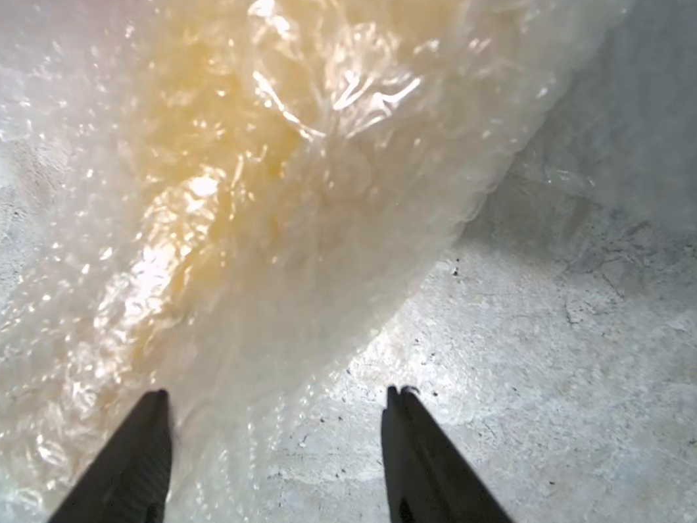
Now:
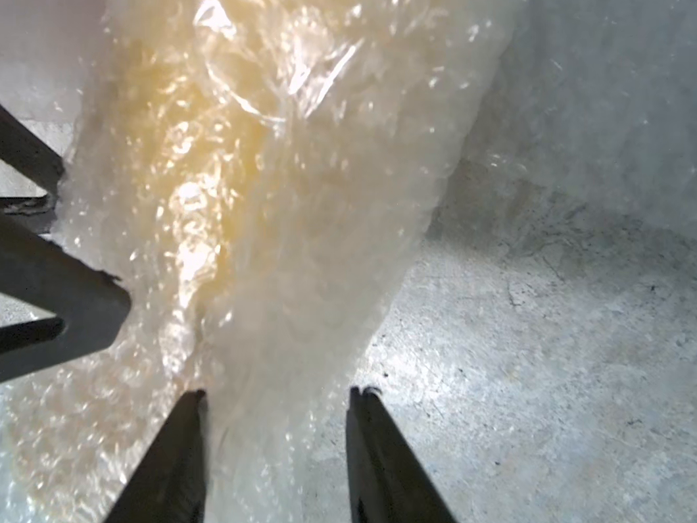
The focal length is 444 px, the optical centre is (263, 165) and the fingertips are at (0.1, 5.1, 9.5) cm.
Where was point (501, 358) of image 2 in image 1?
[557, 377]
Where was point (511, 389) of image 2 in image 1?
[567, 408]
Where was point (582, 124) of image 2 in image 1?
[649, 142]
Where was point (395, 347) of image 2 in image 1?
[445, 366]
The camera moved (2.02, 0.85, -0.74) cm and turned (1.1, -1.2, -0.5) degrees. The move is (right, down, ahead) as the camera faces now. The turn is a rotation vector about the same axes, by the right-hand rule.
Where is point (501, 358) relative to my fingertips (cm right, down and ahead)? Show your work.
Same point in image 1: (557, 377)
Lens distortion: small
Corrected for the turn = (557, 377) rotated by (-1.1, 1.2, 0.5) degrees = (572, 393)
Shift in x = 572 - 501 = 71 px
Pixels from centre = 572 - 263 = 309 px
Depth = (focal length * move right - pixels from centre * move ahead) / shift = (444 * 2.02 - 309 * (-0.74)) / 71 = (896.88 - (-228.66)) / 71 = 1125.54 / 71 = 15.9 cm
Right of the camera ≈ 8.6 cm
Down from the camera ≈ 6.5 cm
From the fingertips = (right, down, depth) - fingertips = (8.6, 6.5, 15.9) - (0.1, 5.1, 9.5) = (8.5, 1.4, 6.4) cm
Is that point where the fingertips would close? no
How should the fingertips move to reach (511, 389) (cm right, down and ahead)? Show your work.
Same point in image 1: (567, 408)
Lens distortion: small
Corrected for the turn = (567, 408) rotated by (-1.1, 1.2, 0.5) degrees = (582, 426)
Shift in x = 582 - 511 = 71 px
Pixels from centre = 582 - 263 = 319 px
Depth = (focal length * move right - pixels from centre * move ahead) / shift = (444 * 2.02 - 319 * (-0.74)) / 71 = (896.88 - (-236.06)) / 71 = 1132.94 / 71 = 16.0 cm
Right of the camera ≈ 9.0 cm
Down from the camera ≈ 7.5 cm
From the fingertips = (right, down, depth) - fingertips = (9.0, 7.5, 16.0) - (0.1, 5.1, 9.5) = (8.9, 2.4, 6.5) cm
Is that point where the fingertips would close? no
